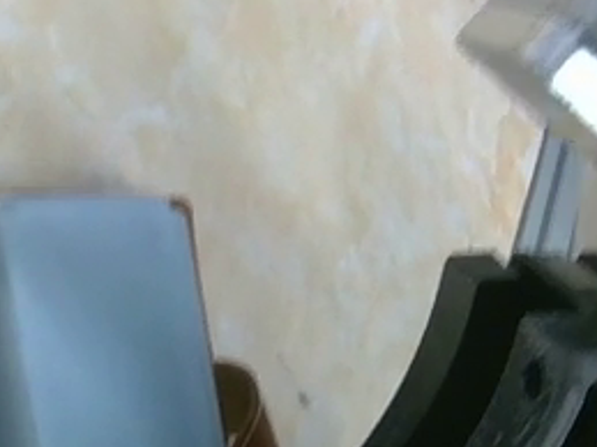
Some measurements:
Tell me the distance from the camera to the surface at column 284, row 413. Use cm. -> 29.0 cm
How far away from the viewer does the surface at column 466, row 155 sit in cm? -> 44.5 cm
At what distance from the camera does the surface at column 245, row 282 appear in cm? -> 28.7 cm
